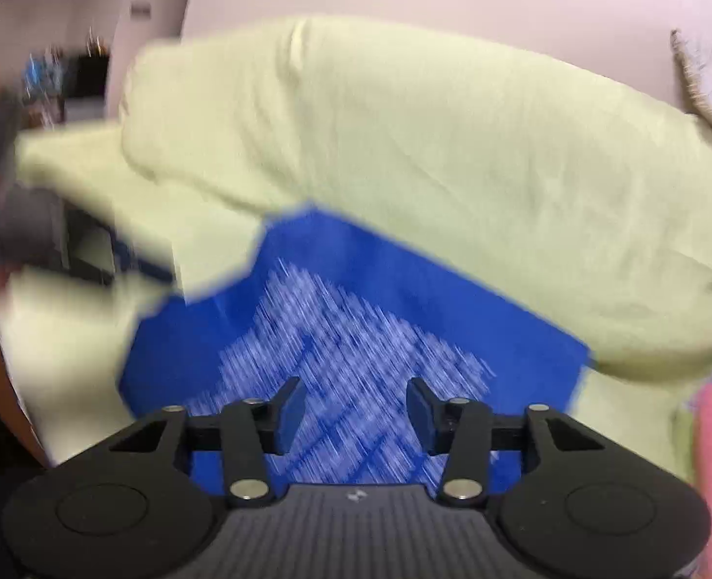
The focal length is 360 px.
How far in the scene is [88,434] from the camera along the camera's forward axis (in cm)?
23.4

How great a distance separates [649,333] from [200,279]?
0.633 m

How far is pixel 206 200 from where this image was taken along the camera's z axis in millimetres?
794

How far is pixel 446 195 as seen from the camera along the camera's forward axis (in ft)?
1.549

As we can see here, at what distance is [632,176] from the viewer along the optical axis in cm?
32.1

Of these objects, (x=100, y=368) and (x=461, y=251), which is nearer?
(x=100, y=368)

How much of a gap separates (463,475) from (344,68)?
0.604 metres

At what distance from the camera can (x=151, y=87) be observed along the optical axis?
0.864 meters

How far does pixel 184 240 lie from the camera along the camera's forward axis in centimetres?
59.9

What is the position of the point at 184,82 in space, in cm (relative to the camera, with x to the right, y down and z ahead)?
(-45.5, -55.3, 77.2)

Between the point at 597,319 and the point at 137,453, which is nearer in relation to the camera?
the point at 137,453

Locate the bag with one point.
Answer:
(355, 316)

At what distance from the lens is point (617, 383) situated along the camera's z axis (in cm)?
43.3

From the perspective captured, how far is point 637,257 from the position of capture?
344mm

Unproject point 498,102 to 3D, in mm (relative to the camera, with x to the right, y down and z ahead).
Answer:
(181, -243, 400)

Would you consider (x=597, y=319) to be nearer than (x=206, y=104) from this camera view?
Yes

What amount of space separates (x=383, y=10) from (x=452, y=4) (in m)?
0.154

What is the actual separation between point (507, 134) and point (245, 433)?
452mm
